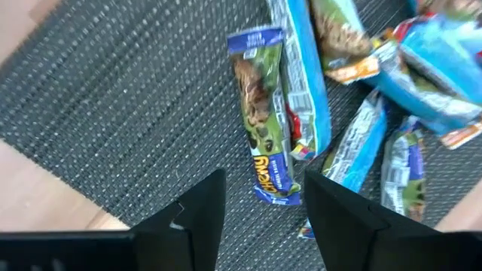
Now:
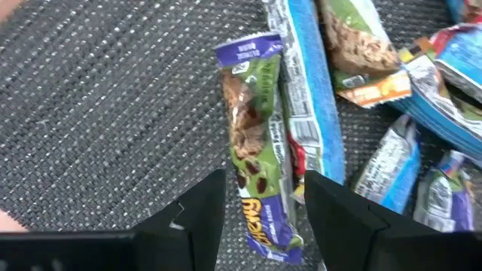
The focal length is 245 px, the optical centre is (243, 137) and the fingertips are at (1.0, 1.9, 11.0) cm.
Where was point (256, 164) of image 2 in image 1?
[264, 129]
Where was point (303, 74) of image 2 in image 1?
[299, 58]
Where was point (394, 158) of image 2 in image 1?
[367, 122]
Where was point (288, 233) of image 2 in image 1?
[288, 182]
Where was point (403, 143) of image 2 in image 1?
[373, 110]
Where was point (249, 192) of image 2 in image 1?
[259, 151]
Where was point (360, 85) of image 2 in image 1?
[342, 66]
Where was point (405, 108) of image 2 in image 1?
[375, 83]
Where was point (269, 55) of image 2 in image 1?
[273, 43]
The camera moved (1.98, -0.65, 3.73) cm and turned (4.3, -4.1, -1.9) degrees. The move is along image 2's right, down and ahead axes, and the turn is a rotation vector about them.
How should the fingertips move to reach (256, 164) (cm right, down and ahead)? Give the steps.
Match in image 1: (264, 129)
Lens distortion: small
With the camera's turn undone = (264, 129) rotated by (-4.3, 4.1, 1.9) degrees = (282, 148)
Disparity in x = 282 - 256 = 26 px
Pixels from centre = 282 - 243 = 39 px
Depth = (focal length · move right - pixels from centre · move ahead) / disparity = (245 · 1.98 - 39 · 3.73) / 26 = (485.1 - 145.47) / 26 = 339.63 / 26 = 13.1 cm
Right of the camera = (x - centre x) · depth / focal length = (256 - 243) · 13.1 / 245 = 0.7 cm
Down from the camera = (y - centre y) · depth / focal length = (164 - 137) · 13.1 / 245 = 1.4 cm
From the fingertips = (right, down, depth) - fingertips = (0.7, 1.4, 13.1) - (1.0, 1.9, 11.0) = (-0.3, -0.5, 2.1) cm
Between the fingers? no
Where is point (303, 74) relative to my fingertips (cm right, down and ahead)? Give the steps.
Match in image 1: (299, 58)
Lens distortion: small
With the camera's turn undone = (299, 58) rotated by (-4.3, 4.1, 1.9) degrees = (319, 79)
Disparity in x = 319 - 303 = 16 px
Pixels from centre = 319 - 243 = 76 px
Depth = (focal length · move right - pixels from centre · move ahead) / disparity = (245 · 1.98 - 76 · 3.73) / 16 = (485.1 - 283.48) / 16 = 201.62 / 16 = 12.6 cm
Right of the camera = (x - centre x) · depth / focal length = (303 - 243) · 12.6 / 245 = 3.1 cm
Down from the camera = (y - centre y) · depth / focal length = (74 - 137) · 12.6 / 245 = -3.2 cm
From the fingertips = (right, down, depth) - fingertips = (3.1, -3.2, 12.6) - (1.0, 1.9, 11.0) = (2.1, -5.1, 1.6) cm
Between the fingers? no
